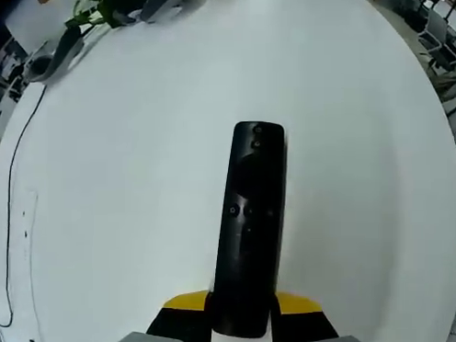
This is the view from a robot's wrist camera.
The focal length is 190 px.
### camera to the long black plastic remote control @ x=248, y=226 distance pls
Maybe 11.4 cm.

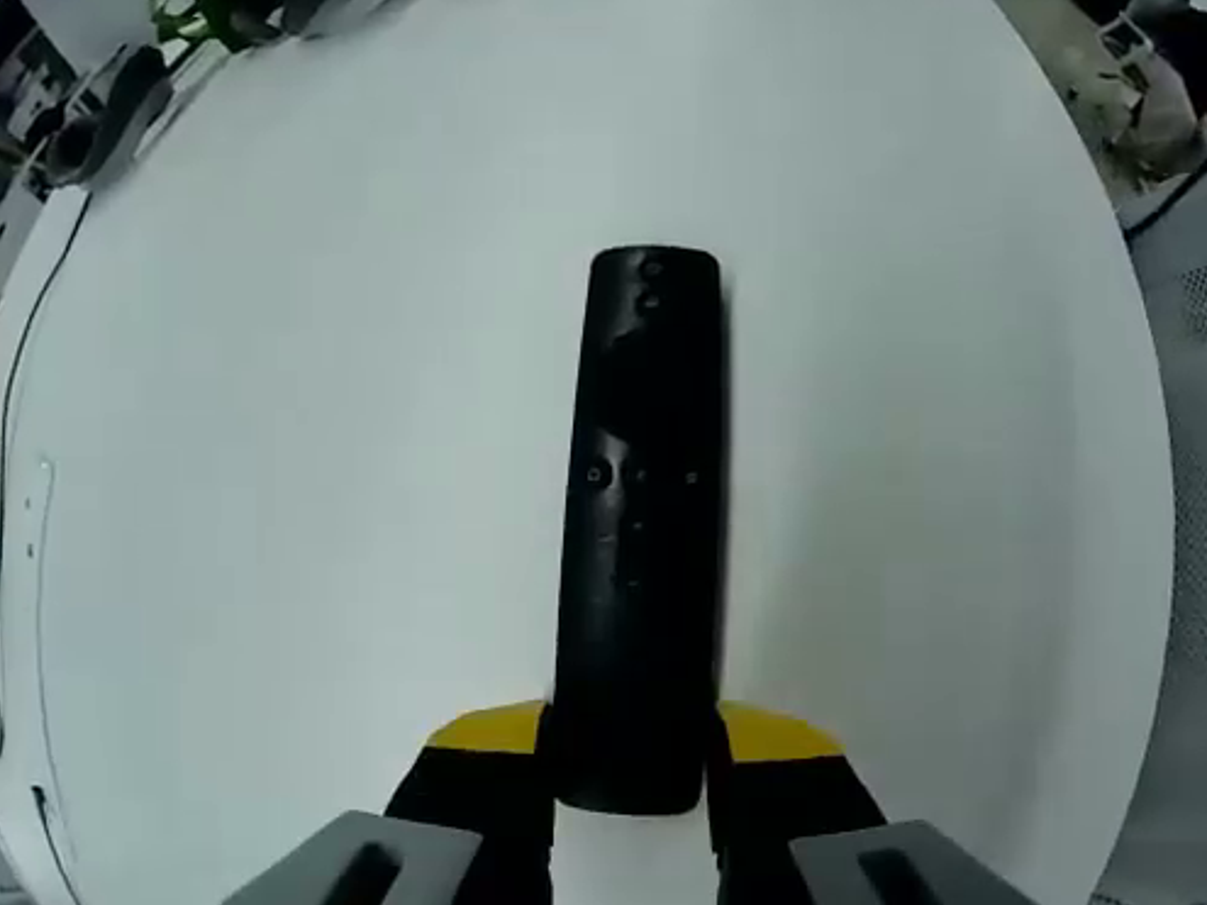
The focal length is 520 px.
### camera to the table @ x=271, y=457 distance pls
Maybe 14.5 cm.

